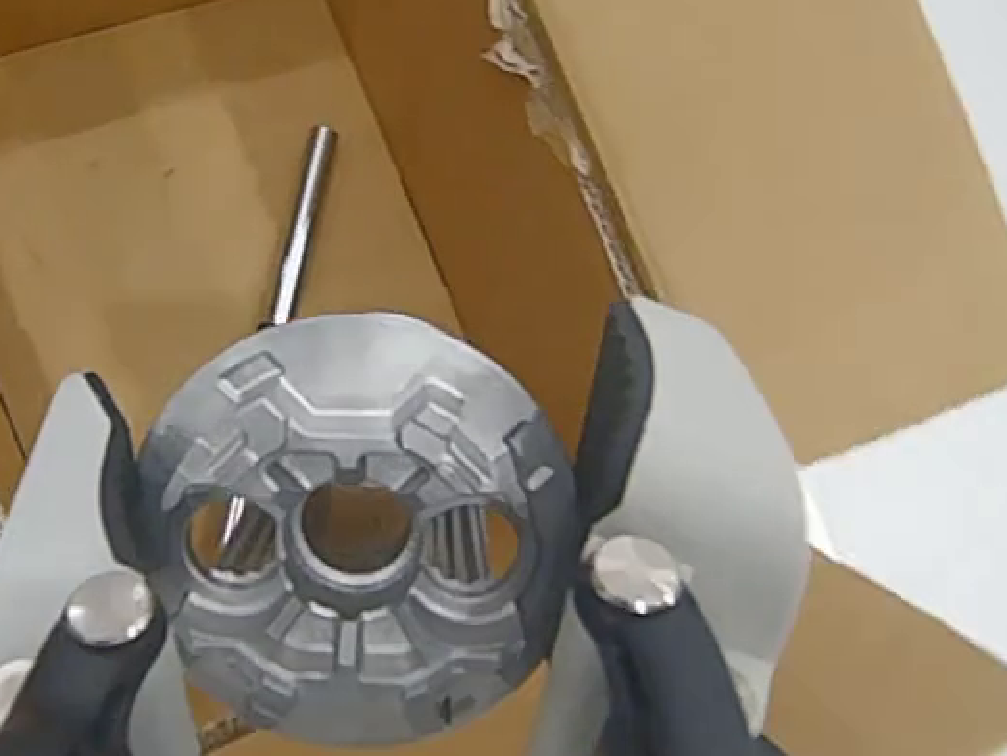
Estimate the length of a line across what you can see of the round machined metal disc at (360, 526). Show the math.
True span ≈ 5.0 cm
Opposite edges: (344, 316), (377, 744)
Span in the image = √((377 − 344)² + (744 − 316)²) = 429 px
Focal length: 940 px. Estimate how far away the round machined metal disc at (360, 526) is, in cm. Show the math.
Depth = focal length × true span / span in the image = 940 × 5.0 / 429 = 11.0 cm
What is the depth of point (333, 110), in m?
0.47
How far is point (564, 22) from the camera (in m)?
0.33
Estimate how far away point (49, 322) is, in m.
0.41
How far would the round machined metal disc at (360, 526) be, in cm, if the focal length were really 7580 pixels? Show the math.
Depth = focal length × true span / span in the image = 7580 × 5.0 / 429 = 88.3 cm
